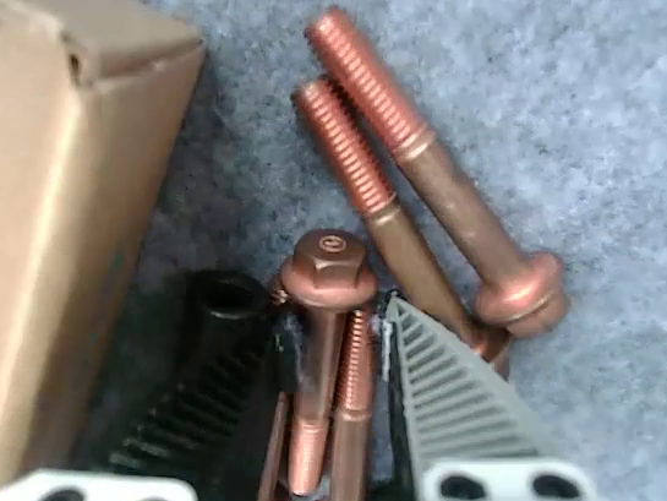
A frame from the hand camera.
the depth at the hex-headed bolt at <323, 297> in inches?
4.3
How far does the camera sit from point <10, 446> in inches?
2.9
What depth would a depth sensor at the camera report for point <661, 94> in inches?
4.2
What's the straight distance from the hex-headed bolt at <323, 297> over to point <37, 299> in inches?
2.2
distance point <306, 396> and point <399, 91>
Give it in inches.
2.7
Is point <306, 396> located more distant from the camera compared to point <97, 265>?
yes
